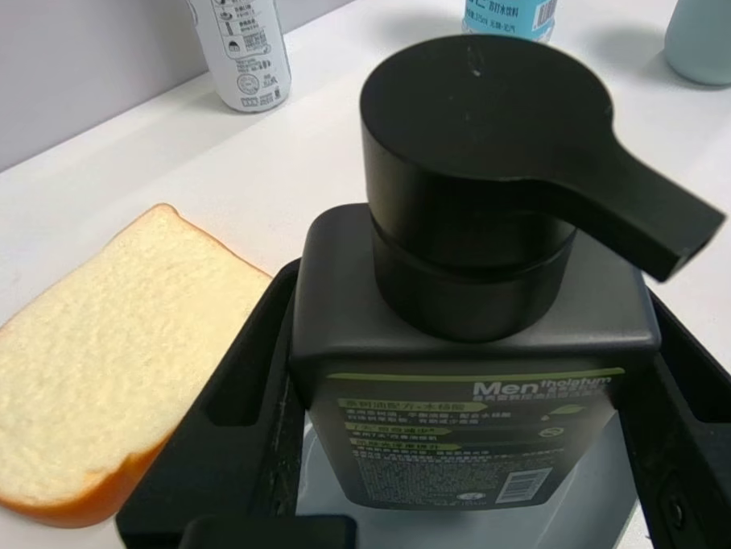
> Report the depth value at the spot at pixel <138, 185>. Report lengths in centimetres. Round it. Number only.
32
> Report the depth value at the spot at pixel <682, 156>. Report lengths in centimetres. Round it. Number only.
30
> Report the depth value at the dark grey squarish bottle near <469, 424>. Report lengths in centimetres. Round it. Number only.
10
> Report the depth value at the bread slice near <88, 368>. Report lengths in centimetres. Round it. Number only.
23
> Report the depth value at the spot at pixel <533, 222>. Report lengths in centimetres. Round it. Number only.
7
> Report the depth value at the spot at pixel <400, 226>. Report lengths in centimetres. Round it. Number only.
7
